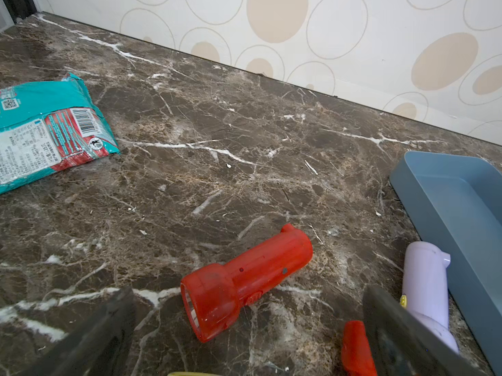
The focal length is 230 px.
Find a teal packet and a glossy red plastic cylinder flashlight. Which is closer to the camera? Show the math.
Teal packet: at (4, 137), depth ≈ 21.5 cm
Glossy red plastic cylinder flashlight: at (218, 288), depth ≈ 16.9 cm
Comparison: 16.9 < 21.5
Closer: glossy red plastic cylinder flashlight
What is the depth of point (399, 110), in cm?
51.8
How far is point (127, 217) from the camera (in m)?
0.23
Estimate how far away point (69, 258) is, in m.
0.19
